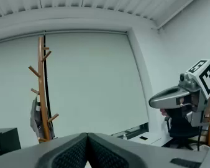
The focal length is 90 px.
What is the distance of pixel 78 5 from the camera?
138.0 centimetres

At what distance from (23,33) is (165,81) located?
9.334 feet

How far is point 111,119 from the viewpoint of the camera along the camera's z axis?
1448 mm

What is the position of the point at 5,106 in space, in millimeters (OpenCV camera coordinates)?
(-1479, 341, 911)

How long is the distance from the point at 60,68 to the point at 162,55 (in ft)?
6.92

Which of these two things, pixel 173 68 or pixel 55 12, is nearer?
pixel 55 12

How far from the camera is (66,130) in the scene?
119.0cm

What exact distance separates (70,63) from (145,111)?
1602 millimetres

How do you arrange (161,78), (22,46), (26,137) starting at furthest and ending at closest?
(161,78) → (22,46) → (26,137)

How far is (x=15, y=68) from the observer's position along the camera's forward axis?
1.08 m

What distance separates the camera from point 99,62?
5.155 ft

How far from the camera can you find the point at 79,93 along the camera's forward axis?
135.8cm

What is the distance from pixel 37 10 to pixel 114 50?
1.57m

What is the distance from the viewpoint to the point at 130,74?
173.0 cm

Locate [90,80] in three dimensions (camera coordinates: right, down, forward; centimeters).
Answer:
(-22.7, -5.4, 145.3)

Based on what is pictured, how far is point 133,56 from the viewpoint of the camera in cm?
184.7

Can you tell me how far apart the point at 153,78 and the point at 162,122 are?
817 mm

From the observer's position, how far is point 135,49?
1.82 meters

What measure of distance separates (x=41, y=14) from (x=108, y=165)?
1962 millimetres

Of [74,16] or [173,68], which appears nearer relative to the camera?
[74,16]

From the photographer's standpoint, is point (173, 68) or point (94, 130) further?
point (173, 68)

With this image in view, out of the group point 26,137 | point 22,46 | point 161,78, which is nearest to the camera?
point 26,137

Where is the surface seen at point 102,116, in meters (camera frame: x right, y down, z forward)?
(-0.026, 0.507, 1.410)
